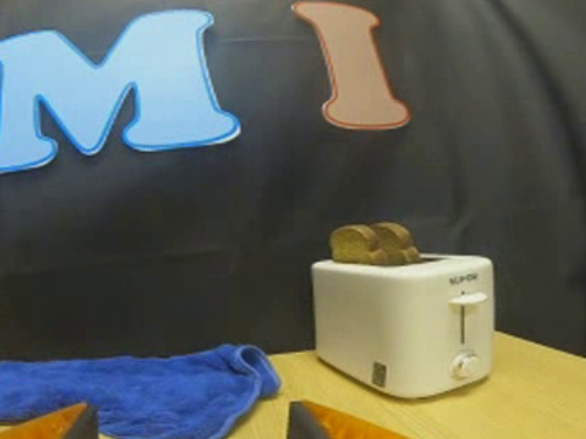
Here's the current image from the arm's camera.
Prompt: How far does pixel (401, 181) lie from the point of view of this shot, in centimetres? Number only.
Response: 66.2

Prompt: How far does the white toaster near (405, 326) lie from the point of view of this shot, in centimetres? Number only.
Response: 38.4

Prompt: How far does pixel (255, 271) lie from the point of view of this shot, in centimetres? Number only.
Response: 59.5

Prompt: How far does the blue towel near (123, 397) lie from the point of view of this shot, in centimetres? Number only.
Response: 40.5

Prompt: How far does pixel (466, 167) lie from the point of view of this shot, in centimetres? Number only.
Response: 67.6

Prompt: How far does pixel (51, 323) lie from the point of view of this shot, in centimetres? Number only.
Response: 52.3

